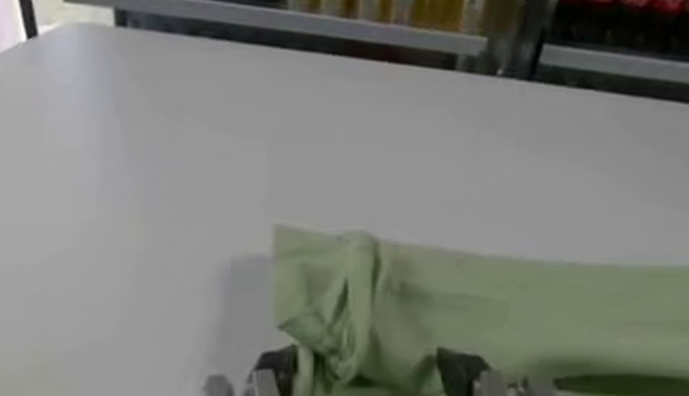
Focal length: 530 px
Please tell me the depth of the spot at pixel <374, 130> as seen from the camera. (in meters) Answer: The depth is 0.468m.
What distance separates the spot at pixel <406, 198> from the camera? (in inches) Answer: Depth: 14.8in.
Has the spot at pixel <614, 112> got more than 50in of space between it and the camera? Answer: no
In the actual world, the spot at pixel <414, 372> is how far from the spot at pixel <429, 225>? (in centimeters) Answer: About 12.5cm.
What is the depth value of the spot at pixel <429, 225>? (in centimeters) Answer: Estimated at 35.0cm.
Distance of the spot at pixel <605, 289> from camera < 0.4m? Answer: yes
